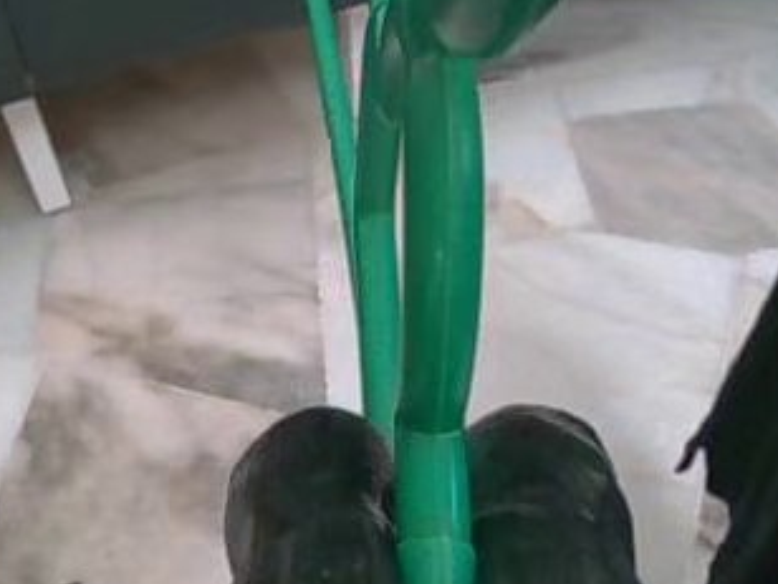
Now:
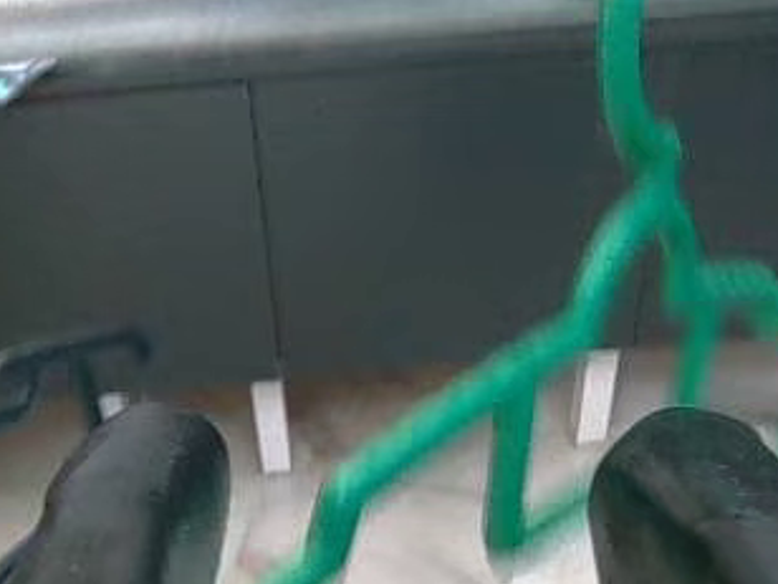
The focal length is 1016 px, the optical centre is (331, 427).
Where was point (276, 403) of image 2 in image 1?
[36, 131]
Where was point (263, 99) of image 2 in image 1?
out of view
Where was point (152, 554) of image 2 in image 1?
on the gripper
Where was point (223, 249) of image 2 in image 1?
out of view
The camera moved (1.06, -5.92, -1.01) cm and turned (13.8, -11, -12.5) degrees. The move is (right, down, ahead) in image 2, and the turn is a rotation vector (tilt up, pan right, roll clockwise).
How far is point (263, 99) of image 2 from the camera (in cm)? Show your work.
Same point in image 1: out of view, so can't triangulate
Estimated depth: about 85.6 cm
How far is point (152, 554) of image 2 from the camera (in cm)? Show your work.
Same point in image 1: it moves with the camera, so can't triangulate
Estimated depth: about 7.2 cm
